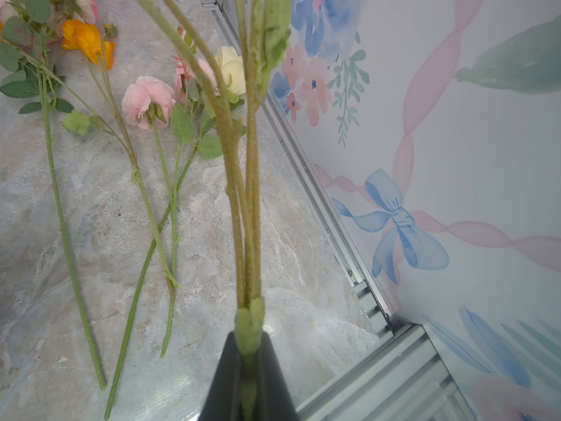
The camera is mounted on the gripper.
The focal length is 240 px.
Q: What's the depth to the fuzzy forked stem at pixel [255, 222] in cm?
A: 8.2 centimetres
Q: which one is more distant the surface at [70, 319] or the surface at [337, 274]
A: the surface at [337, 274]
Q: I'm trying to figure out if the surface at [516, 158] or the surface at [328, 365] is closer to the camera. Which?
A: the surface at [516, 158]
Q: Is the surface at [444, 181] at less than 60 centimetres from the camera? (Y/N)
A: Y
Q: Can you tell how far the surface at [54, 180] is from the camera in cm?
A: 27.5 centimetres
